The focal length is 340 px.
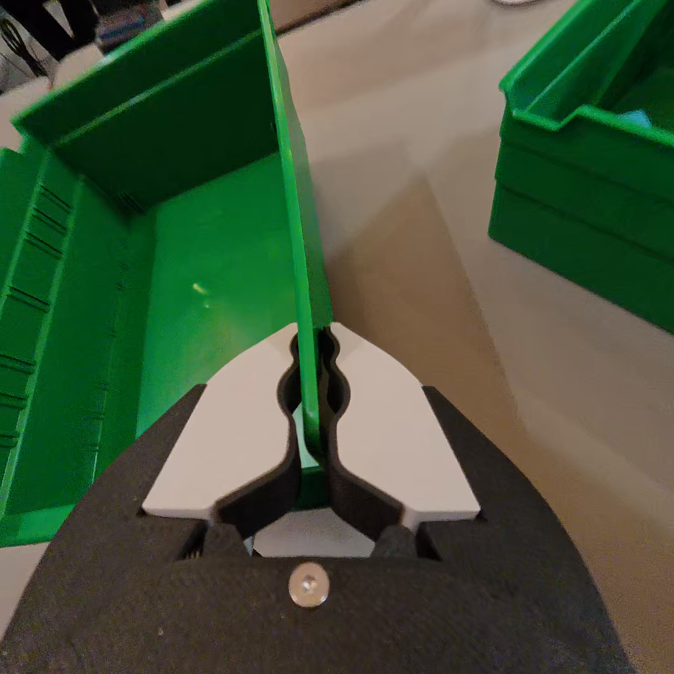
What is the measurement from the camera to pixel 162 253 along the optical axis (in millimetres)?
288

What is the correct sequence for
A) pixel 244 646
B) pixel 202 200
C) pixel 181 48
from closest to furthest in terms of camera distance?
pixel 244 646 < pixel 181 48 < pixel 202 200

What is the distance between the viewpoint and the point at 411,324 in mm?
232

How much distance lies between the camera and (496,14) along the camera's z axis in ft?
1.12

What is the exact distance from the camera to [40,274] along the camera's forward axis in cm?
22.0

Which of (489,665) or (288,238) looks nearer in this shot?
(489,665)

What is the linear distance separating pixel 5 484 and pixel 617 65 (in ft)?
1.39

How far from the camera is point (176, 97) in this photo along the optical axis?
0.808 ft

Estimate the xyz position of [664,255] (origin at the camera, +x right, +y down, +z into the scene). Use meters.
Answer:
(0.149, -0.036, 0.168)

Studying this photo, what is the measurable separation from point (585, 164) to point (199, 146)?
0.26 m

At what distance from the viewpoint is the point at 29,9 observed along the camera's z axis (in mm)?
1401

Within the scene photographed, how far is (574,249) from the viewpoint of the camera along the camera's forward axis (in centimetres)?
20.2

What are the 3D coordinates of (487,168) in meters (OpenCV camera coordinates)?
(0.112, -0.127, 0.273)

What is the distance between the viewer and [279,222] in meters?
0.27

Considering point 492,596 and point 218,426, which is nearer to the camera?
point 492,596

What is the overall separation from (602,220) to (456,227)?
3.69 inches

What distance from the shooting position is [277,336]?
11.6cm

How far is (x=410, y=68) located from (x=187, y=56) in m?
0.21

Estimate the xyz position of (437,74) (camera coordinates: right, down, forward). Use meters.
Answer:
(0.088, -0.235, 0.326)

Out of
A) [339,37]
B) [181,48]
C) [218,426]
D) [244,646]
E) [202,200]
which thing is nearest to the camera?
[244,646]

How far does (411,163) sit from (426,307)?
0.436 ft

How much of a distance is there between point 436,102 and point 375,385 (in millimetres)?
314

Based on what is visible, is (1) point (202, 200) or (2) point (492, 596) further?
(1) point (202, 200)
